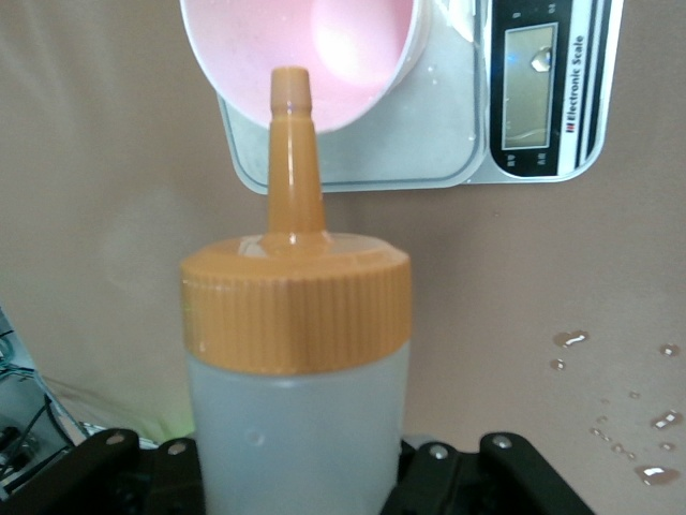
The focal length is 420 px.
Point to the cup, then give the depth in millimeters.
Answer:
(322, 48), 209 millimeters

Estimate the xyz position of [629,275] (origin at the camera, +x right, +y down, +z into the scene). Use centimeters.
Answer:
(16.3, 0.9, 23.5)

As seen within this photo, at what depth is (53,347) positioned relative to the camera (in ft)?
1.661

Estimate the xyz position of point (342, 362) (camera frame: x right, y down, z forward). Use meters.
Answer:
(-0.001, 0.017, 0.071)

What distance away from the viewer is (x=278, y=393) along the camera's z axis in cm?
7.0

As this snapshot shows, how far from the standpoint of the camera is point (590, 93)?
7.42 inches

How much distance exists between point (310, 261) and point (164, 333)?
38.7 centimetres

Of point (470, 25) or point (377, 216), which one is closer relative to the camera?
point (470, 25)

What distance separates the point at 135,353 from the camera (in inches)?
17.58

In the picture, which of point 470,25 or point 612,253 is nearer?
point 470,25

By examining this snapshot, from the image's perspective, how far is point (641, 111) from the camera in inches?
7.91

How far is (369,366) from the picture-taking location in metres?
0.074

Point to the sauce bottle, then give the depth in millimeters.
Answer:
[295,354], 68 millimeters

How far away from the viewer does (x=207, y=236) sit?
33.6cm

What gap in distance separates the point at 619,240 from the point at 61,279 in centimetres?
49.9

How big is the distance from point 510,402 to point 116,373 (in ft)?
1.402

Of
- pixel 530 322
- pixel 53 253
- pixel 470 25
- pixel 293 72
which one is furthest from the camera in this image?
pixel 53 253

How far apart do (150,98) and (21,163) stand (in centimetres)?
17.7

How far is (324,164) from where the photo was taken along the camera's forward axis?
23.4 cm
